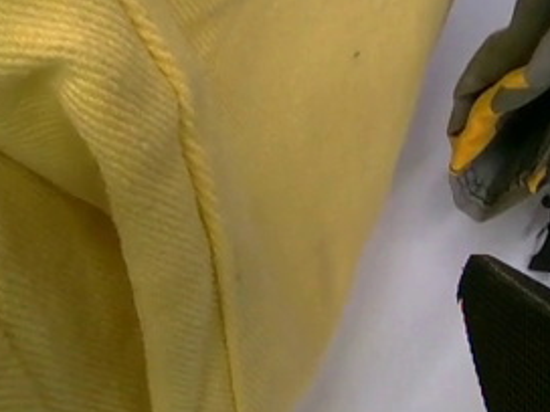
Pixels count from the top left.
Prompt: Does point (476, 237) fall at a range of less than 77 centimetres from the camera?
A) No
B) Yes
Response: B

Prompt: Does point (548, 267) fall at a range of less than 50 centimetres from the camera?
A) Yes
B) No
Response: A

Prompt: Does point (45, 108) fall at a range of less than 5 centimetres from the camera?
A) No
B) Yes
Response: A

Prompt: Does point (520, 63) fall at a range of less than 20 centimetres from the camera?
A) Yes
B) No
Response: B

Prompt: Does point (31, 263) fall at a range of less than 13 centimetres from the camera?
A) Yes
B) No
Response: A

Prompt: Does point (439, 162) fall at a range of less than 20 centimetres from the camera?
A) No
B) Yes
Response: A

